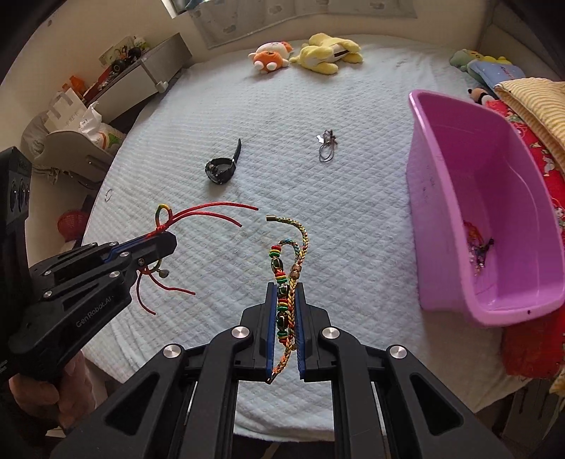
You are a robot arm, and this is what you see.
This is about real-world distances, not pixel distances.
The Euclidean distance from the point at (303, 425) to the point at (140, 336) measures 390 mm.
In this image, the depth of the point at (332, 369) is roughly 64 mm.
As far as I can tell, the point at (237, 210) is 437 mm from the camera.
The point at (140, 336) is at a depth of 380 mm.
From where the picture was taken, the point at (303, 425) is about 264 mm away.
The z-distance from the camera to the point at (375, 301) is 321 mm.
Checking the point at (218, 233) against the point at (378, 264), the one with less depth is the point at (378, 264).
